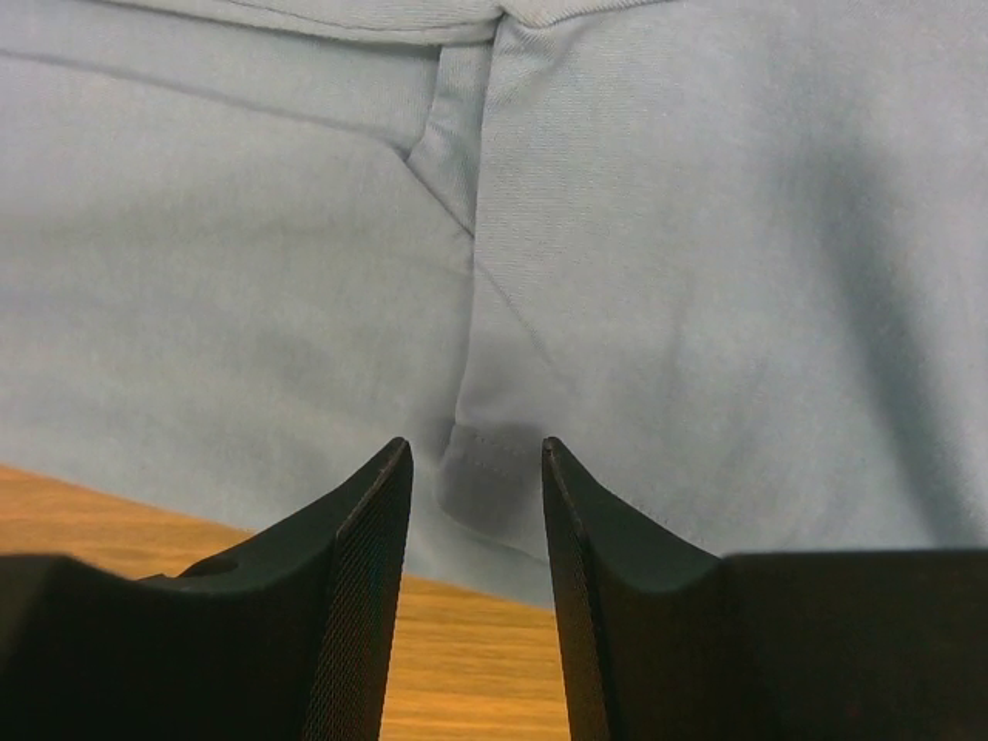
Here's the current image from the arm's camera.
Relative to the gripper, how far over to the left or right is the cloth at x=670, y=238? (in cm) right: 4.9
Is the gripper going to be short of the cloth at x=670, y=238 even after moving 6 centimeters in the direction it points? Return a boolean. false
